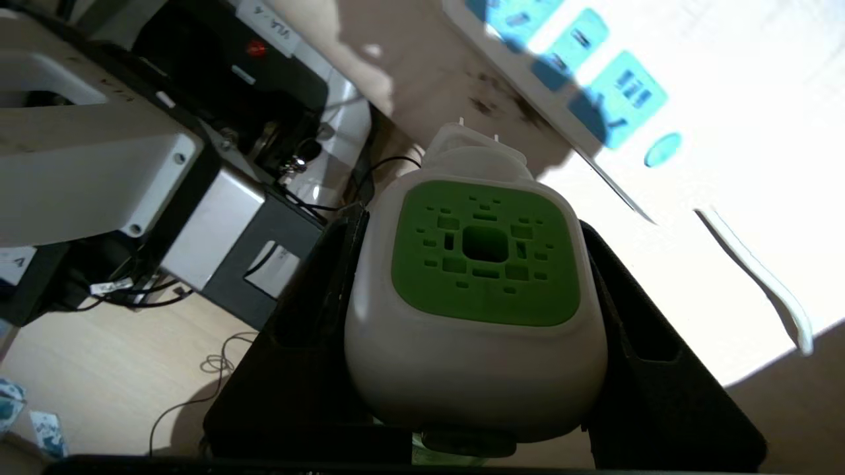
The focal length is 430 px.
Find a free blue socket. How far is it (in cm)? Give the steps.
Location: (556, 66)
Edge pixels: (558, 38), (583, 61)
Span in the image = √((583 - 558)² + (61 - 38)²) = 34 px
True span ≈ 1.6 cm
Distance from the camera = focal length × true span / span in the image = 430 × 1.6 / 34 = 20.2 cm
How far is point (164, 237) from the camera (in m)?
0.45
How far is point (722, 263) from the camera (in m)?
0.26
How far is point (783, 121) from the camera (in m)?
0.23
